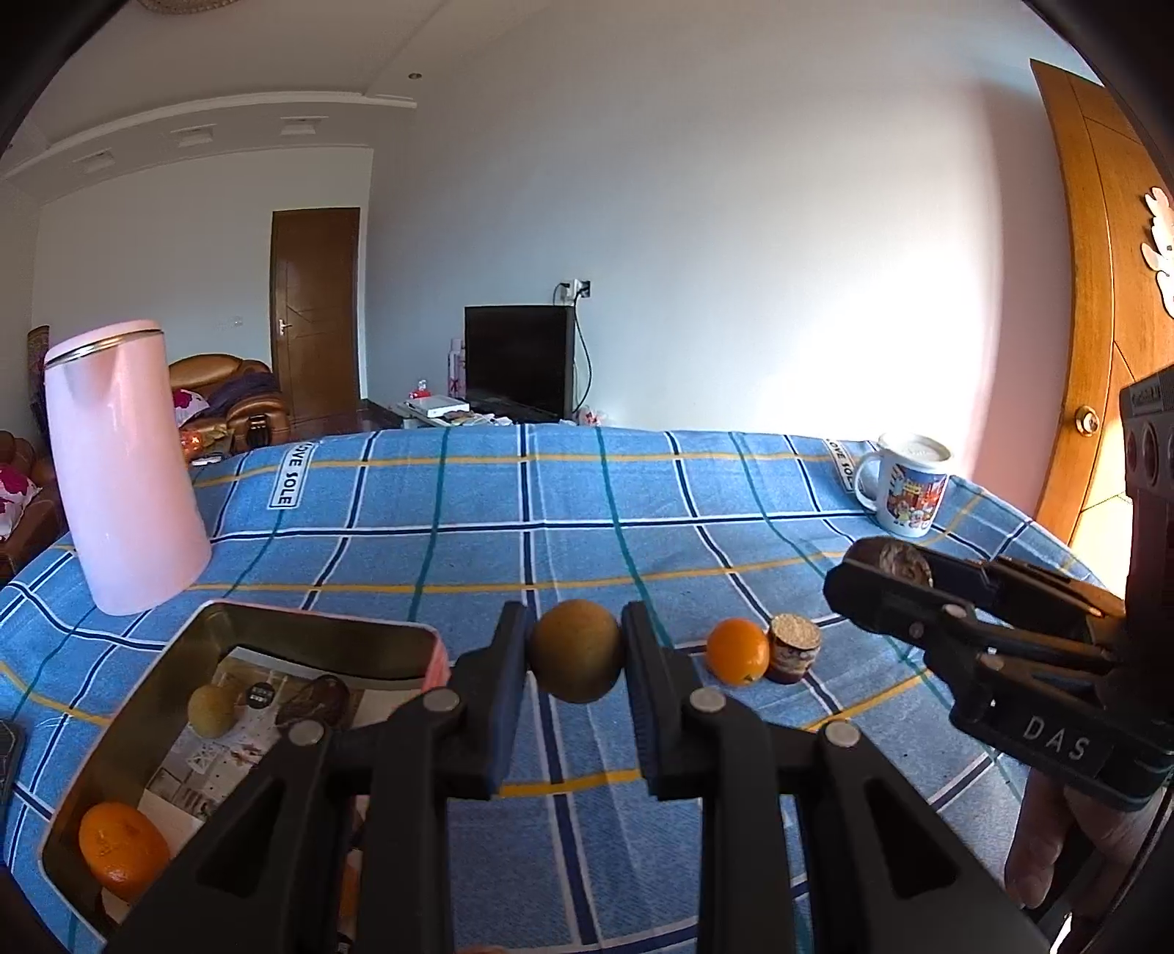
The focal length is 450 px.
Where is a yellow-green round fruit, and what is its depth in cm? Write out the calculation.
Position in the image: (577, 643)
Endpoints: (535, 630), (620, 672)
Span in the image = sqrt((620 - 535)**2 + (672 - 630)**2) = 95 px
True span ~ 2.4 cm
Distance from the camera = focal length * true span / span in the image = 450 * 2.4 / 95 = 11.4 cm
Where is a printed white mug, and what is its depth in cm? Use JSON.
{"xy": [915, 465], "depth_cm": 36.3}
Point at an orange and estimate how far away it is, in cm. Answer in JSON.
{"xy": [735, 647], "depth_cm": 21.9}
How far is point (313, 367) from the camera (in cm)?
361.9
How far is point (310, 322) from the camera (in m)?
3.437
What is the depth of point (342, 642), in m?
0.200
